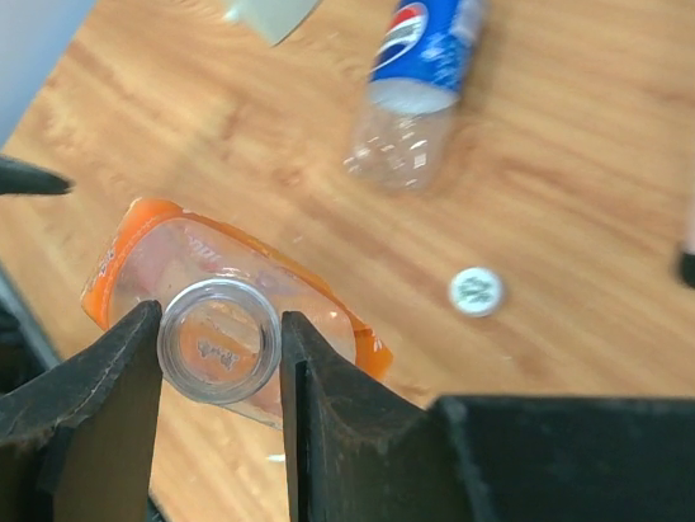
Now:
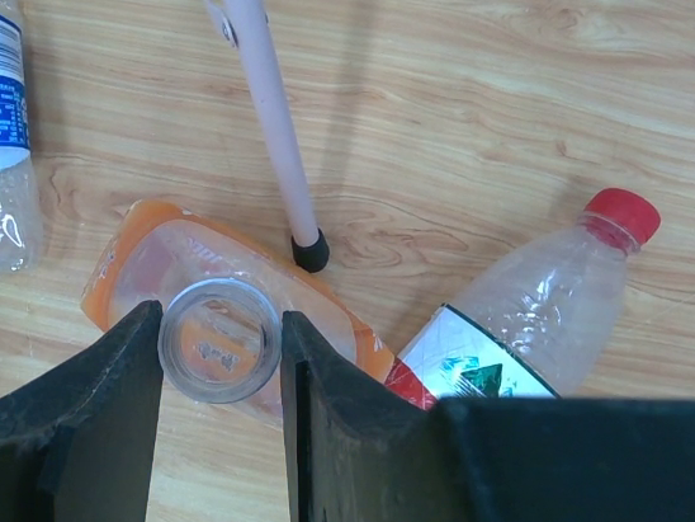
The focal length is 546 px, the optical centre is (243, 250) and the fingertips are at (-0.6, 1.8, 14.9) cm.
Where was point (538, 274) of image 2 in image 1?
out of view
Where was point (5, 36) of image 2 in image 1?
[475, 7]
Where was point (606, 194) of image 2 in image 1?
out of view
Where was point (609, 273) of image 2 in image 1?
out of view
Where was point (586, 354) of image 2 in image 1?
out of view
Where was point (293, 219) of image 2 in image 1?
[691, 231]
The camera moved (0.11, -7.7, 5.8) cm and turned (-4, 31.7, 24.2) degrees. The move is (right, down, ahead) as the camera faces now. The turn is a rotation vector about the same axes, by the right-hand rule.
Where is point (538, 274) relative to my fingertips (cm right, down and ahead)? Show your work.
In image 1: out of view, so can't triangulate
Depth ≈ 26.1 cm
Right of the camera = (x − centre x) × depth ÷ focal length = (538 − 243) × 26.1 ÷ 546 = 14.1 cm
Down from the camera = (y − centre y) × depth ÷ focal length = (274 − 250) × 26.1 ÷ 546 = 1.1 cm
Offset = (right, down, depth) − fingertips = (14.1, 1.1, 26.1) − (-0.6, 1.8, 14.9) = (14.7, -0.7, 11.2) cm
Would the fingertips close on that exact spot? no
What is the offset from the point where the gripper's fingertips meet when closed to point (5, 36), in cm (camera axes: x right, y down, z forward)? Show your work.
In image 1: (475, 7)
Lens distortion: small
With the camera's turn undone = (475, 7) rotated by (4, -31.7, -24.2) degrees = (42, -45)
Disparity in y = -45 − 36 = -81 px
Pixels from centre = -45 − 250 = -295 px
Depth = (focal length × move down − pixels from centre × move ahead) ÷ disparity = (546 × (-7.7) − (-295) × 5.8) ÷ (-81) = (-4204.2 − (-1711)) ÷ (-81) = -2493.2 ÷ (-81) = 30.8 cm
Right of the camera ≈ -13.5 cm
Down from the camera ≈ -12.2 cm
Offset = (right, down, depth) − fingertips = (-13.5, -12.2, 30.8) − (-0.6, 1.8, 14.9) = (-12.9, -14.0, 15.9) cm
Would the fingertips close on that exact spot? no
